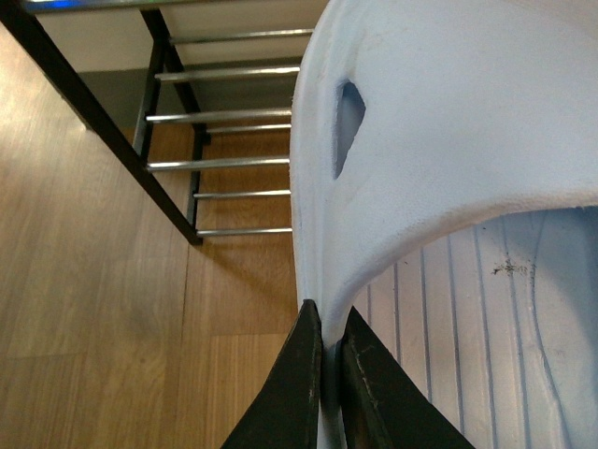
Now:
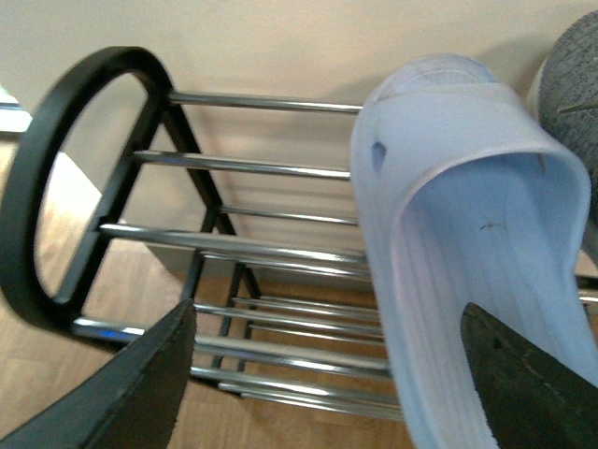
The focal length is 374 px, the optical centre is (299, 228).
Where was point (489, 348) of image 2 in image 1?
on the gripper
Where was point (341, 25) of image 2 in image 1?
out of view
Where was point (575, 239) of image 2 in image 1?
out of view
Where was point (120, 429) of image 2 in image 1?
on the gripper
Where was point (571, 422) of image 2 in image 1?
on the gripper
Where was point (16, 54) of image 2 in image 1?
out of view
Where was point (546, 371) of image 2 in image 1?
on the gripper
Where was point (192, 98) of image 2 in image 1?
out of view
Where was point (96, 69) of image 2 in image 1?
out of view
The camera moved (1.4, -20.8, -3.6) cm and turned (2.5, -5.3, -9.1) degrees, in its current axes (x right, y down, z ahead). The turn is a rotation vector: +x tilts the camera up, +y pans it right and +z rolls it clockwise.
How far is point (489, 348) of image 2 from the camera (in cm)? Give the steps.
In image 1: it moves with the camera, so can't triangulate
Depth ~ 8.6 cm
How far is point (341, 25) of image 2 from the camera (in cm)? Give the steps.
In image 1: out of view, so can't triangulate
Depth ~ 25.2 cm
